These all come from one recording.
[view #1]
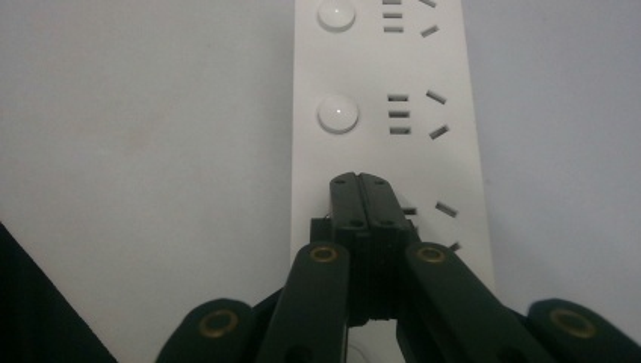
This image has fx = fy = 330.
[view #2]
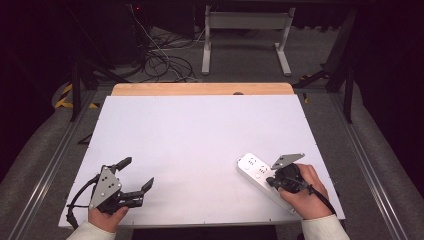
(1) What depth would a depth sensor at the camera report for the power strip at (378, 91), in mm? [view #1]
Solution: 121
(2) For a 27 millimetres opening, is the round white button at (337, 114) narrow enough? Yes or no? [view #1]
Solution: Yes.
